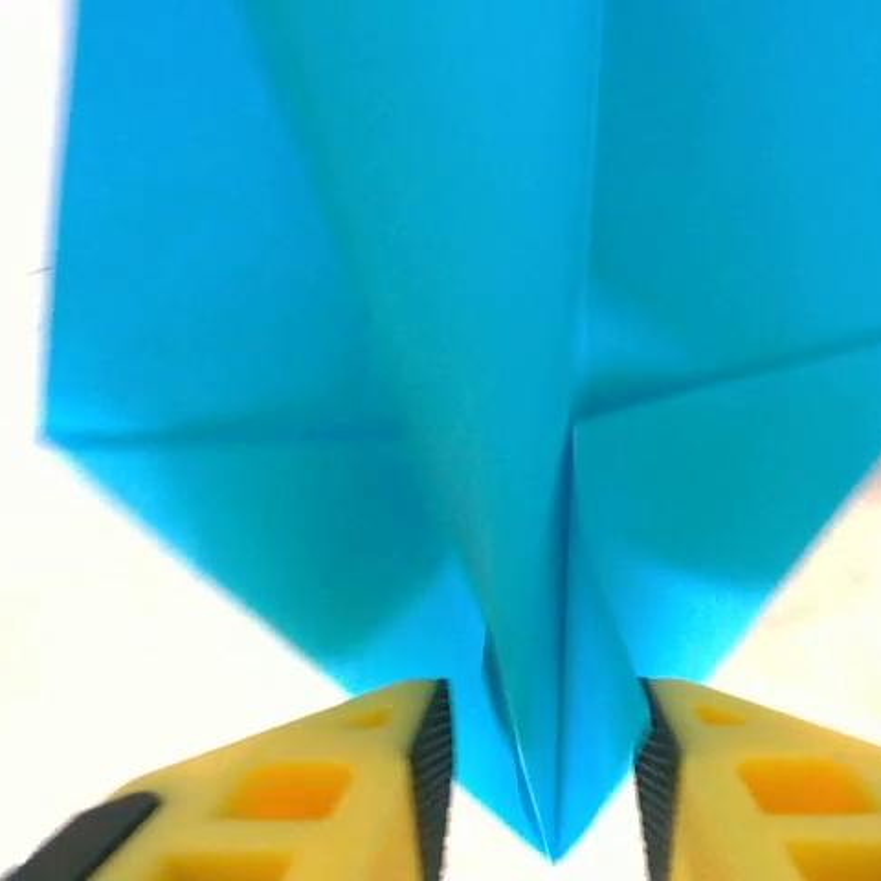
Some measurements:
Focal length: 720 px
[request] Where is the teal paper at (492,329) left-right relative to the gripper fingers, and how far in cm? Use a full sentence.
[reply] Centering the tool tip on the teal paper at (492,329) calls for a sideways translation of 0.6 cm to the left.
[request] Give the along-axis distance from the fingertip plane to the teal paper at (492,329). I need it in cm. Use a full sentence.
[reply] The forward distance from the fingertips along the tool axis to the teal paper at (492,329) is 1.7 cm.
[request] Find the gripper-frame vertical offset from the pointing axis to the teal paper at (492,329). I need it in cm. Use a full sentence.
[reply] The gripper's vertical error to the teal paper at (492,329), expressed in its own frame, is 4.6 cm up.
